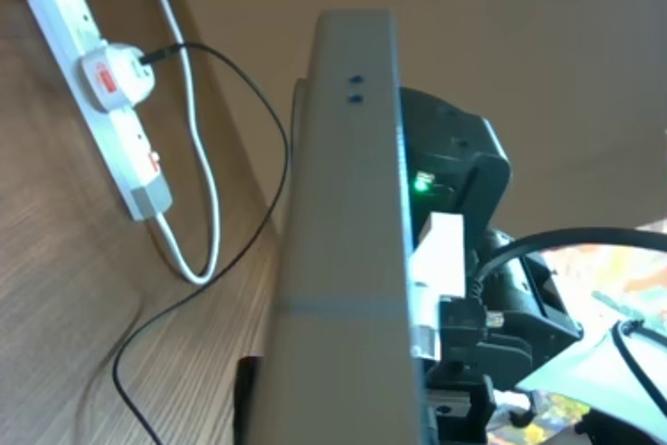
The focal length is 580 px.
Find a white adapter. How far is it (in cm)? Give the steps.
Position in the image: (110, 82)
Edge pixels: (82, 111), (154, 76)
Size in pixels = sqrt((154 - 82)^2 + (111 - 76)^2) = 80 px
Physical size: about 6.7 cm
Depth = focal length * physical size / size in pixels = 580 * 6.7 / 80 = 48.6 cm
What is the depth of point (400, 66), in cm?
86.0
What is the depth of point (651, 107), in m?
0.866
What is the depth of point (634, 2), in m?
0.813
